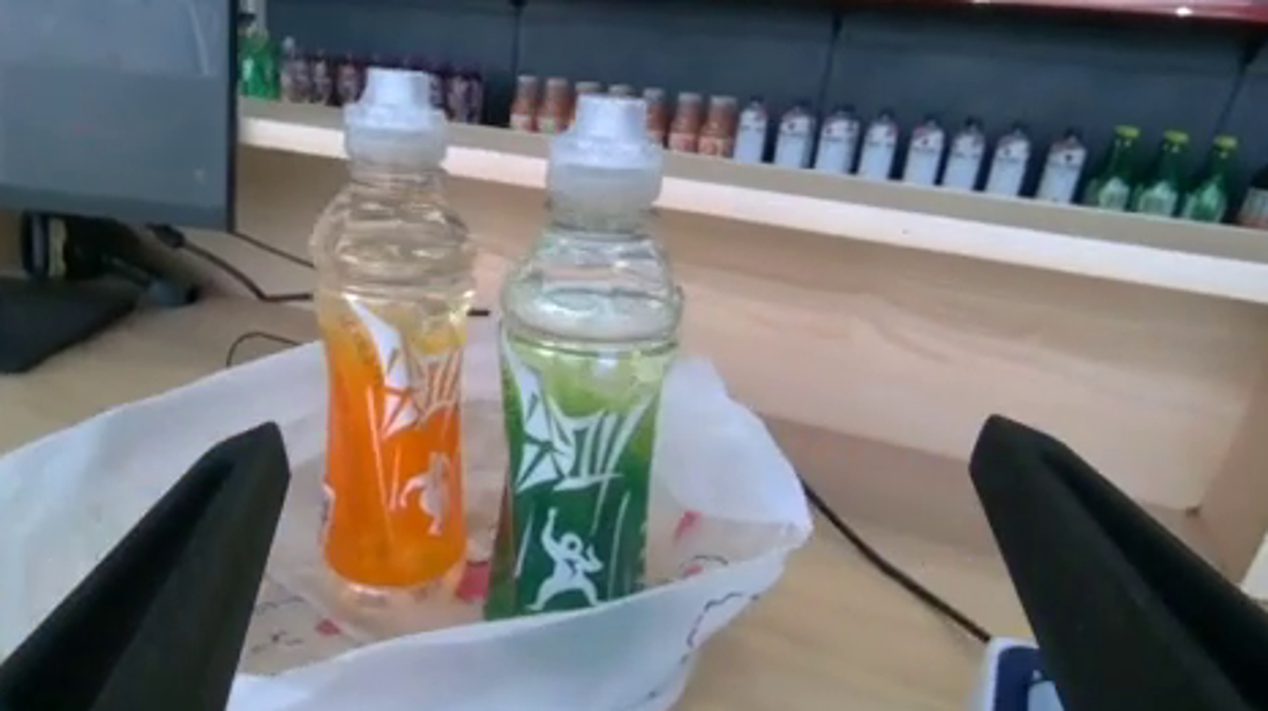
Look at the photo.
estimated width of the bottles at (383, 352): 57 mm.
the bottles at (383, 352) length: 220 mm.
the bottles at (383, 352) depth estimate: 356 mm.
